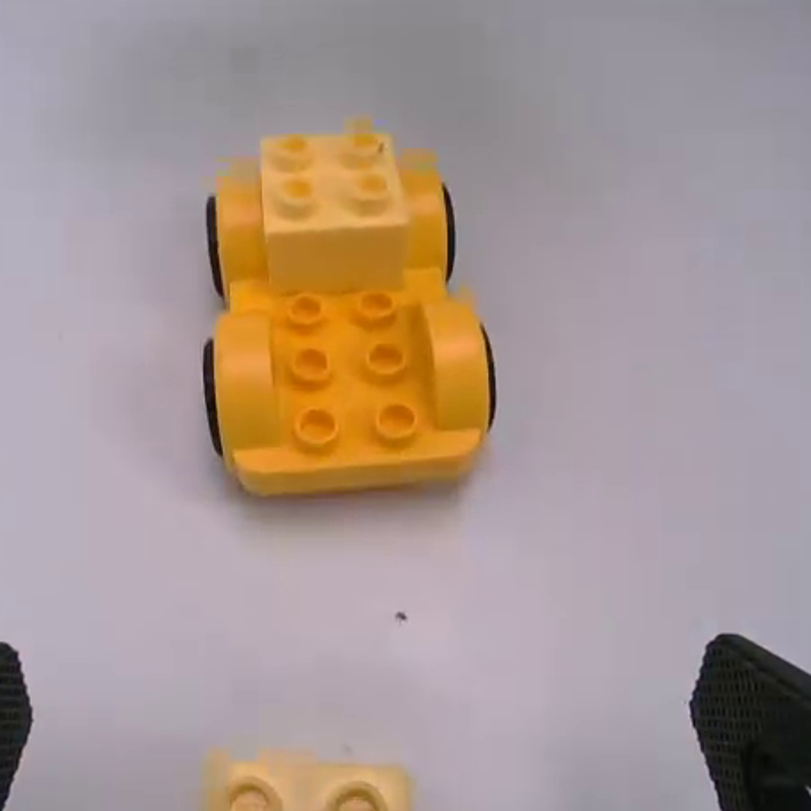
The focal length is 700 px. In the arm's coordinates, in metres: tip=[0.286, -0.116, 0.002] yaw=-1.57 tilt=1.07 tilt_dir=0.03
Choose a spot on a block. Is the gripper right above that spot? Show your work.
Block: at (275, 801)
Spot straight below the gripper: (373, 739)
Gap right in the image: about -0.014 m
Gap up in the image: about -0.012 m
Image right, in the arm's axes = (cos(yaw), sin(yaw)) = (cos(-1.57), sin(-1.57)) = (0.001, -1.000)
Image up, in the arm's axes = (-sin(yaw), cos(yaw)) = (1.000, 0.001)
Move = gap right * image right + gap up * image up = -0.014 * (0.001, -1.000) + (-0.012) * (1.000, 0.001) = (-0.012, 0.014) m
Goal = tip + move = (0.286, -0.116) + (-0.012, 0.014) = (0.274, -0.102) m
Length of the move = sqrt((-0.012)^2 + 0.014^2) = 0.018 m
Lined up (within 0.02 m)? 0.018 < 0.02, so yes
